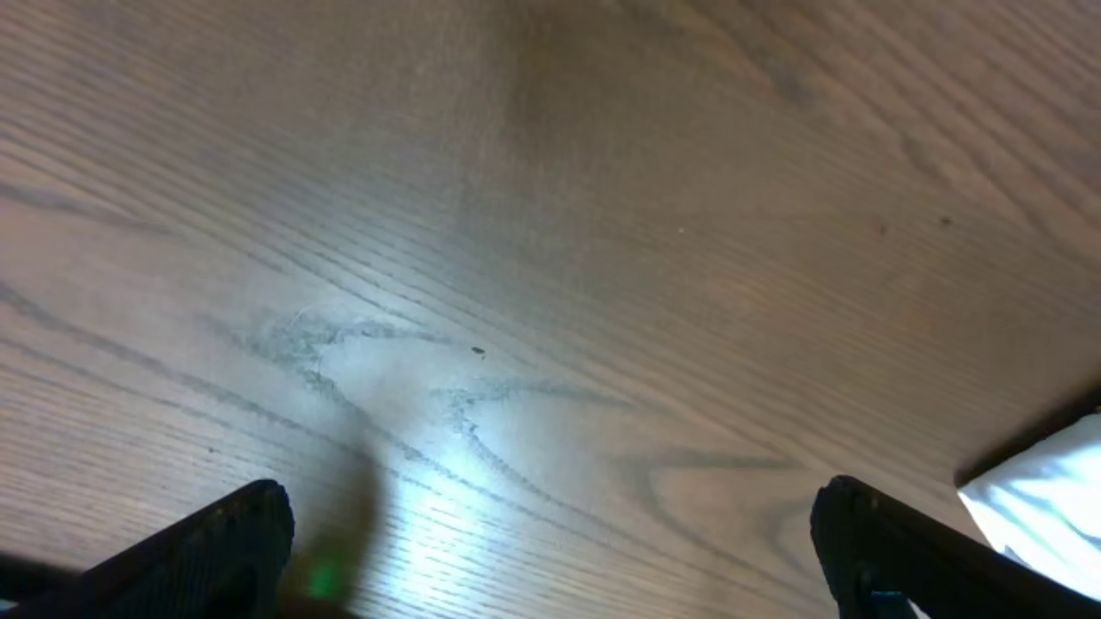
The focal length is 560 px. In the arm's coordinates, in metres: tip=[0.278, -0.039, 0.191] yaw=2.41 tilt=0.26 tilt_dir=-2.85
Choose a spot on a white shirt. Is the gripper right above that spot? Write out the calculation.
White shirt: at (1053, 499)
Where the gripper would land: (498, 285)
Gap right in the picture ≈ 0.339 m
Gap up in the picture ≈ -0.135 m
Picture right, in the arm's axes = (cos(yaw), sin(yaw)) = (cos(2.41), sin(2.41)) = (-0.744, 0.668)
Picture up, in the arm's axes = (-sin(yaw), cos(yaw)) = (-0.668, -0.744)
Move = gap right × picture right + gap up × picture up = 0.339 × (-0.744, 0.668) + (-0.135) × (-0.668, -0.744) = (-0.162, 0.327) m
Goal = tip + move = (0.278, -0.039) + (-0.162, 0.327) = (0.116, 0.288) m
Distance to move = √((-0.162)² + 0.327²) = 0.365 m
Lined up (within 0.02 m)? 0.365 ≥ 0.02, so no
